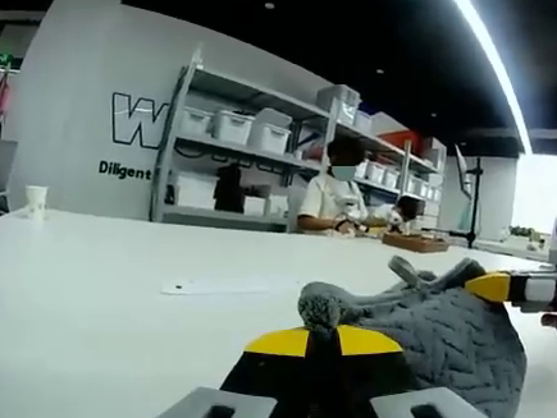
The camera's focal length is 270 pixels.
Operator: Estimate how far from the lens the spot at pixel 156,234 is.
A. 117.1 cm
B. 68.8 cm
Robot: B
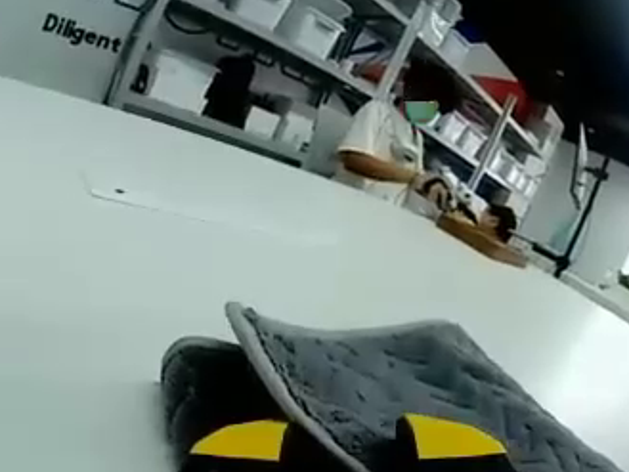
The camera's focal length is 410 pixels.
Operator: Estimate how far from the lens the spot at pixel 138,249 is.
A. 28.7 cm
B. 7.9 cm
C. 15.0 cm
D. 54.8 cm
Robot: A
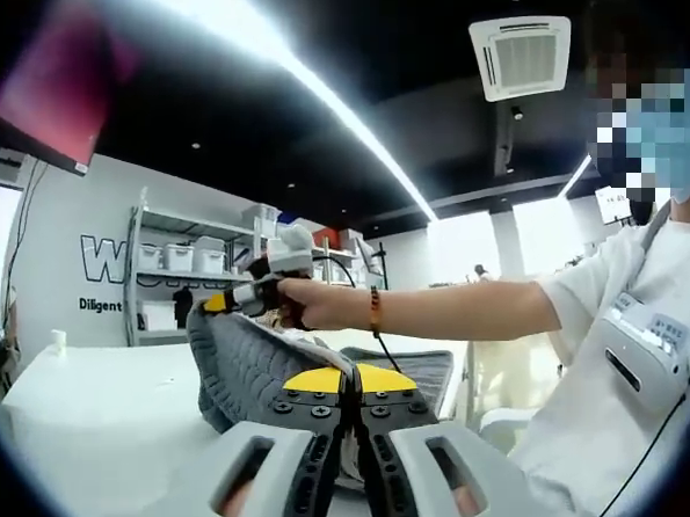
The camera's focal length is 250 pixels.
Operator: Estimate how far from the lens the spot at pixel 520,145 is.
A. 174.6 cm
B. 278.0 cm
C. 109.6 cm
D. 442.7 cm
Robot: B
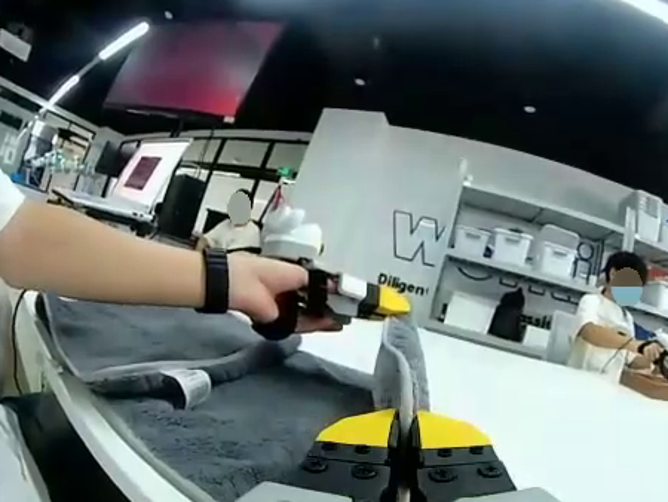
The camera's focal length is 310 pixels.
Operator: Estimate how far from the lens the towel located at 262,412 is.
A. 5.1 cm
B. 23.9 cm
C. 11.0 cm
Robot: B
